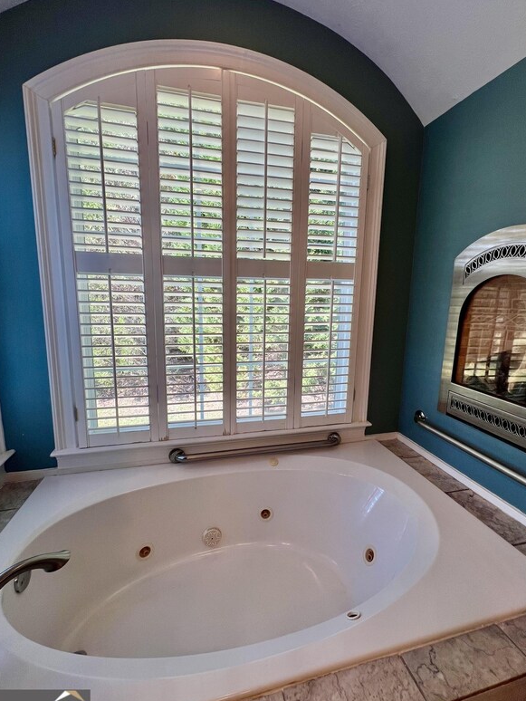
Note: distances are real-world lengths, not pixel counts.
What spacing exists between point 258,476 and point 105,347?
3.25 ft

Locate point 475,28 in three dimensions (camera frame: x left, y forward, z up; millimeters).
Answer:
(-828, 1179, 1253)

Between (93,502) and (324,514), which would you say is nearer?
(93,502)

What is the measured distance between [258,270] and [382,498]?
1.25 m

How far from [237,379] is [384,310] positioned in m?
0.97

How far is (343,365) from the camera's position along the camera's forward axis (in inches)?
70.6

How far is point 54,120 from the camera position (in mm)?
1267

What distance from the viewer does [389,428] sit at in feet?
6.61

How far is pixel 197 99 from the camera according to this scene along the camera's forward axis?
1351 millimetres

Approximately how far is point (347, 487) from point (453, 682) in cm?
87

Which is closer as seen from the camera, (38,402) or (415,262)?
(38,402)

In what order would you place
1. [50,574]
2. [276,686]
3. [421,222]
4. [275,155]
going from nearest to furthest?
[276,686] → [50,574] → [275,155] → [421,222]

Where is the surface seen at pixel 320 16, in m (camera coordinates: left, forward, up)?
(-0.27, 1.41, 1.55)

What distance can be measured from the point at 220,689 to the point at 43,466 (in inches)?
50.1

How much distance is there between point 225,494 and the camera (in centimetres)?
162

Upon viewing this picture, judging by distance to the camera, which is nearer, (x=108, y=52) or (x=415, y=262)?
(x=108, y=52)

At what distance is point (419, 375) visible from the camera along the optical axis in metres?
1.83

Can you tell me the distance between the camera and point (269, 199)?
1489 millimetres

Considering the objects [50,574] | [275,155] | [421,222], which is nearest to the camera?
[50,574]

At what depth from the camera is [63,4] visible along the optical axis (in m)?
1.23

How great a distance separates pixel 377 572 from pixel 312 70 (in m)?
2.35

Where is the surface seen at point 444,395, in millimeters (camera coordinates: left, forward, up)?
(-950, 1646, -232)

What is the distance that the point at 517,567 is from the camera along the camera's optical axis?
1076 millimetres
